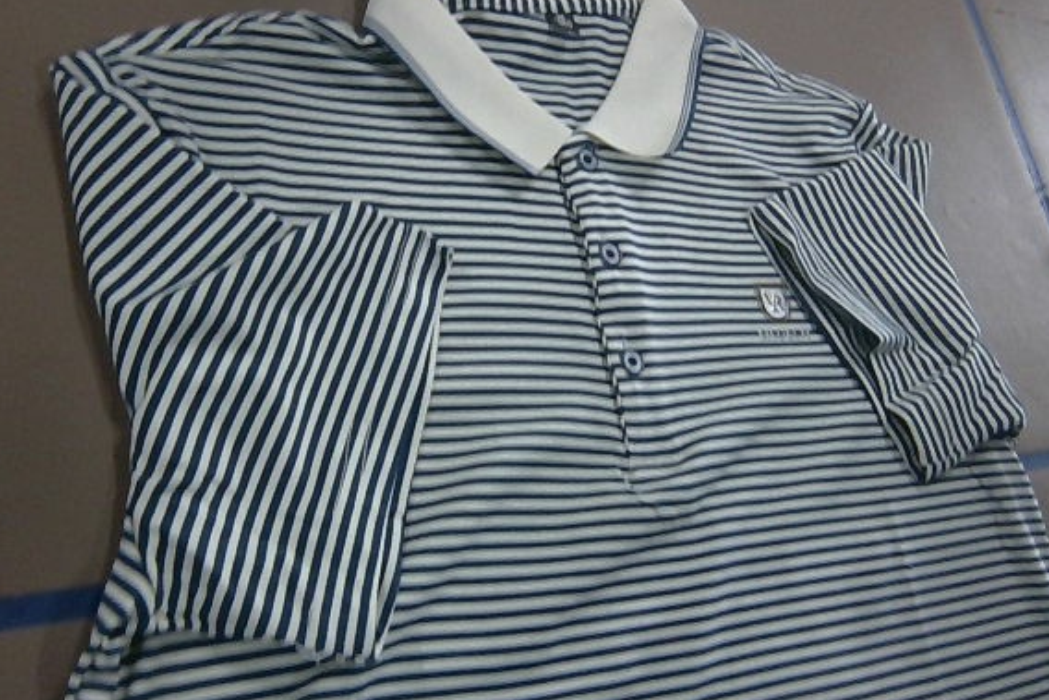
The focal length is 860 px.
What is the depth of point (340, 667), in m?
0.283
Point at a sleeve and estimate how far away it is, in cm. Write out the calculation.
Pixel: (848, 235)
Edges: (827, 169), (1005, 437)
Apparent span = √((1005 − 827)² + (437 − 169)²) = 322 px
True span ≈ 16.6 cm
Distance = focal length × true span ÷ apparent span = 860 × 16.6 ÷ 322 = 44.3 cm
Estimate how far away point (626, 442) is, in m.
0.362
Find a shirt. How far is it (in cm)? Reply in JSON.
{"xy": [569, 401], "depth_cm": 35.5}
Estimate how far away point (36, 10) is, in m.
0.317
